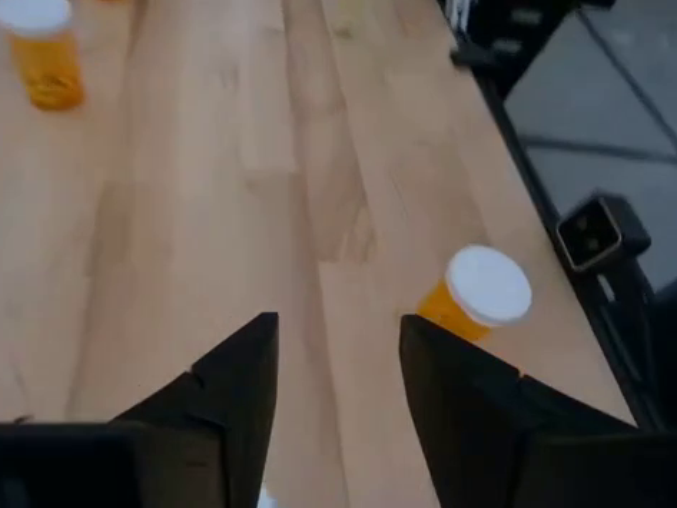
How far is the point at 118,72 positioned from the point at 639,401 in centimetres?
44.7

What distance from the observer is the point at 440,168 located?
397 millimetres

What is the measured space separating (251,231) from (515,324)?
192 mm

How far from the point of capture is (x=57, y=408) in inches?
8.45

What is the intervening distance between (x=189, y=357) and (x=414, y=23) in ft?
1.49

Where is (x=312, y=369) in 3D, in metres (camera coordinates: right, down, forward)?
(-0.015, 0.067, 0.265)

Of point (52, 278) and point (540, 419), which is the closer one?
point (540, 419)

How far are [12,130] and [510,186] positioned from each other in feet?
1.26

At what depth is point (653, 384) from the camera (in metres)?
0.33

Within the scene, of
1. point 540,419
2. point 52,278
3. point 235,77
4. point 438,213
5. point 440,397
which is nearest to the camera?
point 540,419

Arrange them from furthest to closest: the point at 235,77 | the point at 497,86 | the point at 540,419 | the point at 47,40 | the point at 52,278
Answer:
the point at 497,86 → the point at 235,77 → the point at 47,40 → the point at 52,278 → the point at 540,419

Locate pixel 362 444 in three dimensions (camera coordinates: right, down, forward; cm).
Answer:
(1.3, 10.3, 25.0)

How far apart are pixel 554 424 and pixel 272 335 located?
0.05 meters

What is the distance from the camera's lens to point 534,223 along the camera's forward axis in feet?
1.28

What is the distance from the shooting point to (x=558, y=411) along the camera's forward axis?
6.4cm

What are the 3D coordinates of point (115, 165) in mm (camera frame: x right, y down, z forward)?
(-152, -61, 305)

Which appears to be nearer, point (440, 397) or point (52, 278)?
point (440, 397)

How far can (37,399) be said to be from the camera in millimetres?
214

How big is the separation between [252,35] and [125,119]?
16.8cm

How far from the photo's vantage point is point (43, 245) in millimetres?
258

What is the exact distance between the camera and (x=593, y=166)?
3.404ft

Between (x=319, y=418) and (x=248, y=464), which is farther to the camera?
(x=319, y=418)

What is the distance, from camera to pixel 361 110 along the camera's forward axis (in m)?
0.41
